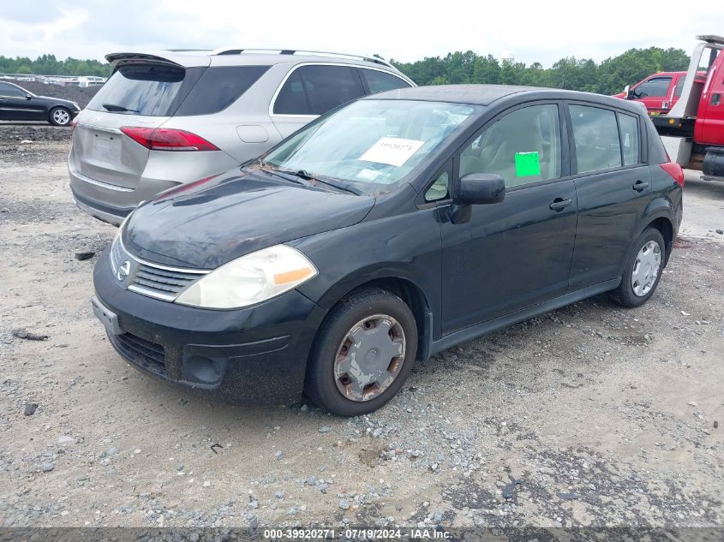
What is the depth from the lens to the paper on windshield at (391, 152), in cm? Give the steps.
Edge pixels: (359, 159), (424, 142)
Actual span across the view ~ 40.1 cm
Apparent span = sqrt((424 - 359)**2 + (159 - 142)**2) = 67 px
Focal length ~ 630 px
Distance from the camera = focal length * actual span / apparent span = 630 * 40.1 / 67 = 377.1 cm
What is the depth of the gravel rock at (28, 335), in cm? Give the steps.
Edge pixels: (12, 331), (46, 340)
Actual span across the view ~ 23.2 cm
Apparent span = sqrt((46 - 12)**2 + (340 - 331)**2) = 35 px
Distance from the camera = focal length * actual span / apparent span = 630 * 23.2 / 35 = 417.6 cm
